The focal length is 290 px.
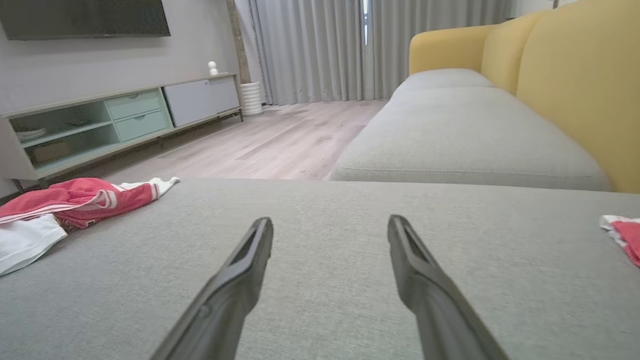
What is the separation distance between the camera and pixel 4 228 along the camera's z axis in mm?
362

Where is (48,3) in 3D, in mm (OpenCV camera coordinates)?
(-1692, -1103, 1805)

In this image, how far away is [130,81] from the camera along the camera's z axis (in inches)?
95.59

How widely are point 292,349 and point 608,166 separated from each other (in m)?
0.702

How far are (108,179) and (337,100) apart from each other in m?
2.739

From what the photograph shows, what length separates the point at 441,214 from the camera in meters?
0.331

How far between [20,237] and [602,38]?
113.2cm

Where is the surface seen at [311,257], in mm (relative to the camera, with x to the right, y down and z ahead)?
(-8, 77, 280)

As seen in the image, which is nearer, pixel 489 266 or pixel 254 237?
pixel 254 237

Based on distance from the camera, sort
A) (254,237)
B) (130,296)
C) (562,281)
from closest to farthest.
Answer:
(254,237), (562,281), (130,296)

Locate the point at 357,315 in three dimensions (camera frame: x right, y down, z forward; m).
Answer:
(0.029, 0.104, 0.213)

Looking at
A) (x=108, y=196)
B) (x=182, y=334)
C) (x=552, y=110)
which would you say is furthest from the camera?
(x=552, y=110)

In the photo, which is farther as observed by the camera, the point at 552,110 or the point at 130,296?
the point at 552,110

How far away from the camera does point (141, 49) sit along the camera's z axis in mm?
2494

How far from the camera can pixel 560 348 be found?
170 mm

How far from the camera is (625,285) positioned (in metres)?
0.208

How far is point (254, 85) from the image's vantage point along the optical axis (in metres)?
3.376

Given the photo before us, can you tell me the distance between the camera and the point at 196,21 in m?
3.018

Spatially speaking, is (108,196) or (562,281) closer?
(562,281)

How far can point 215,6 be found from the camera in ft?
10.671

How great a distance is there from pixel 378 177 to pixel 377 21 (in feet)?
10.891

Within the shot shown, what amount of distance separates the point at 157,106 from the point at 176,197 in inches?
82.72

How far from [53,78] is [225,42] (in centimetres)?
184.7
